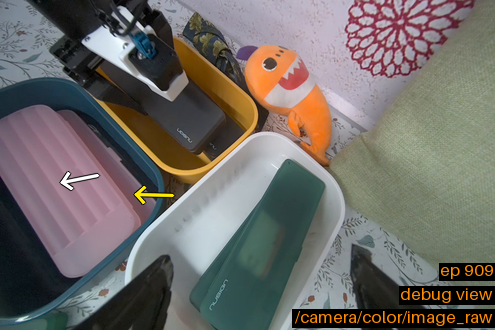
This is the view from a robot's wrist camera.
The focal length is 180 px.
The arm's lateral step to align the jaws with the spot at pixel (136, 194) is 6.3 inches to the left.
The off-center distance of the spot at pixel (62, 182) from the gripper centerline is 8.8 inches to the left.
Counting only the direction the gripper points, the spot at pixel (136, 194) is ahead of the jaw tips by 5.0 inches.
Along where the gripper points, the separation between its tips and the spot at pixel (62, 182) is 4.3 inches.
